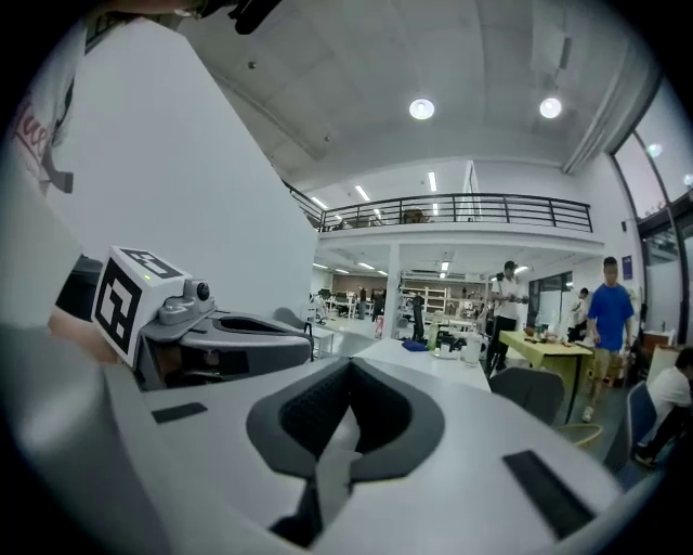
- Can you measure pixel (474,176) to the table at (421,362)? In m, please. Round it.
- about 5.1 m
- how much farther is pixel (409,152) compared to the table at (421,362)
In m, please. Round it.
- about 3.0 m
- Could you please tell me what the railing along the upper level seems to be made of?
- Dark-painted metal
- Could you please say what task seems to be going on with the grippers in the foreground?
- Someone seems to be holding up a pair of grippers, perhaps to record or prepare a demonstration, but the exact task isn't clear.
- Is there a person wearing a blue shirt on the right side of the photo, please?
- Yes, there is.
